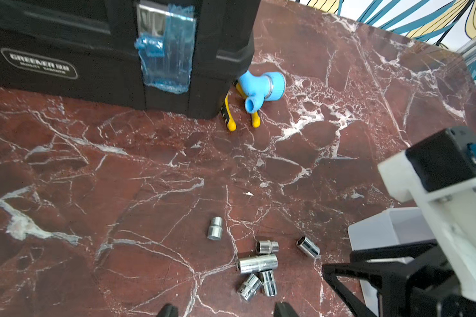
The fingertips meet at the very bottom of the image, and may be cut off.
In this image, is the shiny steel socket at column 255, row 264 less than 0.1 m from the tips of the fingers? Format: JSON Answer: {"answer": false}
